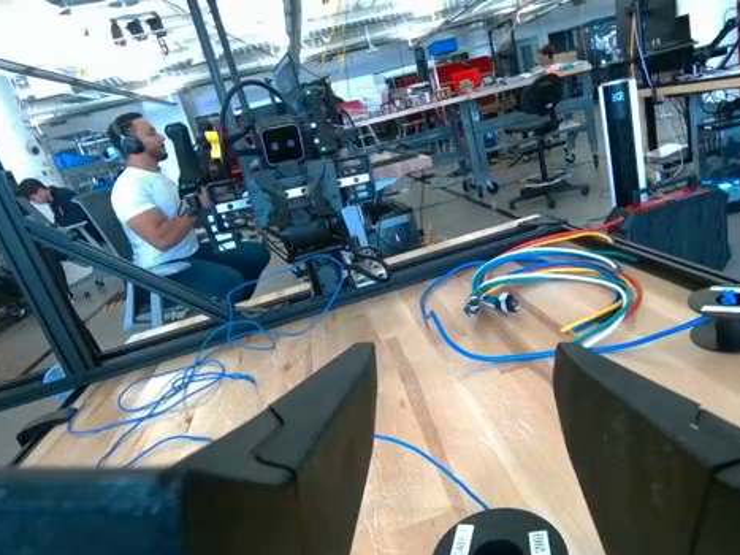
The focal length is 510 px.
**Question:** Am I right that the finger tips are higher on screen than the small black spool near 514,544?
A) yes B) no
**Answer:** A)

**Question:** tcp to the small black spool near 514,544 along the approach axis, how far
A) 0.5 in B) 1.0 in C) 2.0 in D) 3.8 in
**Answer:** D)

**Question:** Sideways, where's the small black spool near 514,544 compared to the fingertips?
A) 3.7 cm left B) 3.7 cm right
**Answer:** B)

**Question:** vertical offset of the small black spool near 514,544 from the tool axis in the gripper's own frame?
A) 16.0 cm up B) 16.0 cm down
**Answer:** B)

